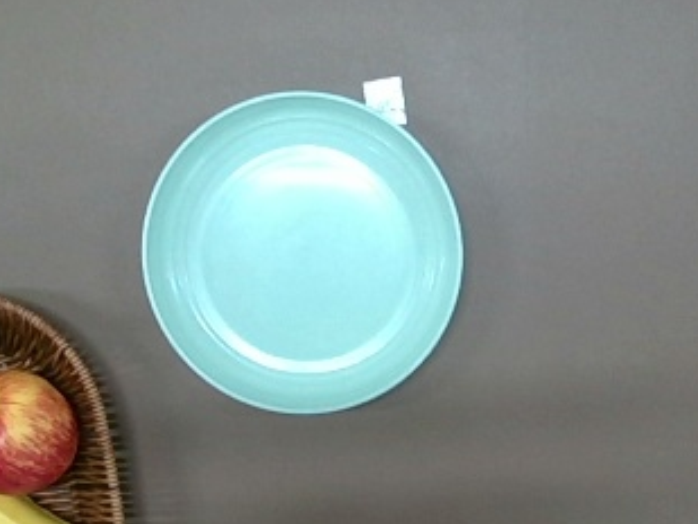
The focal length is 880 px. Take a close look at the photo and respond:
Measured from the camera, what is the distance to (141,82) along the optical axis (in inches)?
22.39

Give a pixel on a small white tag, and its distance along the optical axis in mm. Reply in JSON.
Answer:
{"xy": [385, 100], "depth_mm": 558}

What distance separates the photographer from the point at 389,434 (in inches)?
22.27

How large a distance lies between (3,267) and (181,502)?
0.19 meters

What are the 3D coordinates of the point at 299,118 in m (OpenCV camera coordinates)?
(-0.030, -0.088, 0.549)

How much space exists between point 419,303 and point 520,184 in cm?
9.9

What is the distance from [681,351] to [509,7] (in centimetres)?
24.2

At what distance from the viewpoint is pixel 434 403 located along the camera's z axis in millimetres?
563

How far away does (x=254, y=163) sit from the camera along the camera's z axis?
1.833ft

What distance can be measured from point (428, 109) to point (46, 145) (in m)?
0.25

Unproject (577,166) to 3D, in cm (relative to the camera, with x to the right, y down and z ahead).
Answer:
(14.3, -6.0, 55.1)

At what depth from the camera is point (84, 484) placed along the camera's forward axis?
1.853 feet

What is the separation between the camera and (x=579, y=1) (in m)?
0.55

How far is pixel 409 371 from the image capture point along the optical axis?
54.2 centimetres

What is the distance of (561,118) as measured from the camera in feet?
1.81
